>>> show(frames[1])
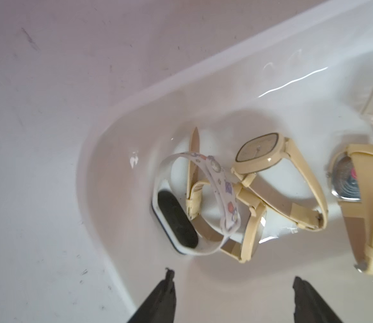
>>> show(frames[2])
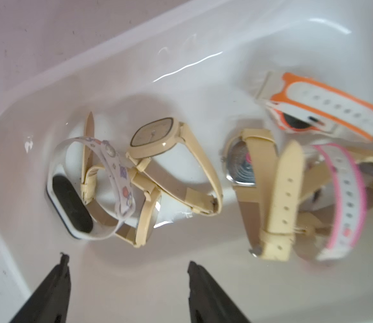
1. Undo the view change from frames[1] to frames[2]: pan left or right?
left
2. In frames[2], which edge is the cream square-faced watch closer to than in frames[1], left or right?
left
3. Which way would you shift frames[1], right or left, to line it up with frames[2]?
left
